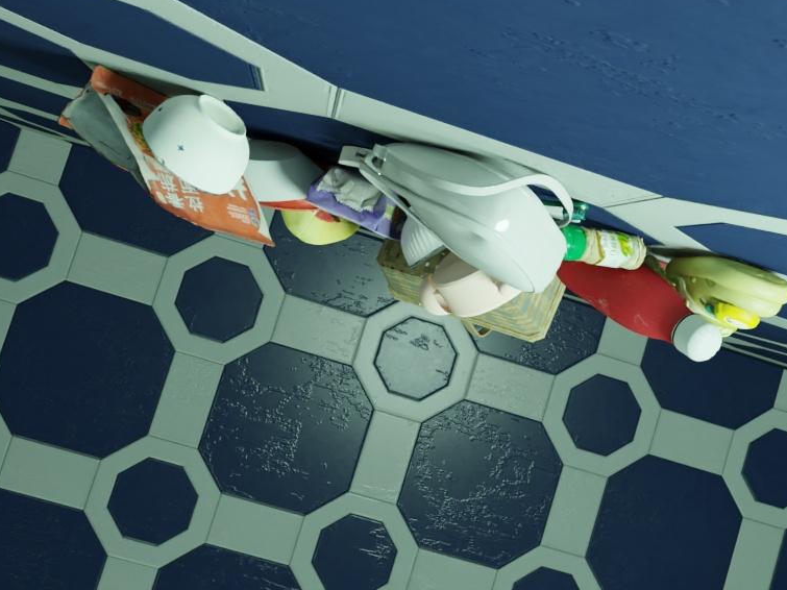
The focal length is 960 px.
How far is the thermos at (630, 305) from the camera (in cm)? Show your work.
Opposite edges: (564, 261), (710, 358)
True span across the view ~ 19.7 cm
Span in the image = sqrt((710 - 564)**2 + (358 - 261)**2) = 175 px
Depth = focal length * true span / span in the image = 960 * 19.7 / 175 = 108.1 cm
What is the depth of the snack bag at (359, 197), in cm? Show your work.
Opposite edges: (312, 183), (402, 222)
True span across the view ~ 11.8 cm
Span in the image = sqrt((402 - 312)**2 + (222 - 183)**2) = 98 px
Depth = focal length * true span / span in the image = 960 * 11.8 / 98 = 115.6 cm
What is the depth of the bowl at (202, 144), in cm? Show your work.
Opposite edges: (146, 143), (249, 143)
True span across the view ~ 10.7 cm
Span in the image = 249 - 146 = 103 px
Depth = focal length * true span / span in the image = 960 * 10.7 / 103 = 99.7 cm
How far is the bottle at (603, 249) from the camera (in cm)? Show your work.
Opposite edges: (566, 241), (646, 255)
True span across the view ~ 8.9 cm
Span in the image = sqrt((646 - 566)**2 + (255 - 241)**2) = 81 px
Depth = focal length * true span / span in the image = 960 * 8.9 / 81 = 105.5 cm
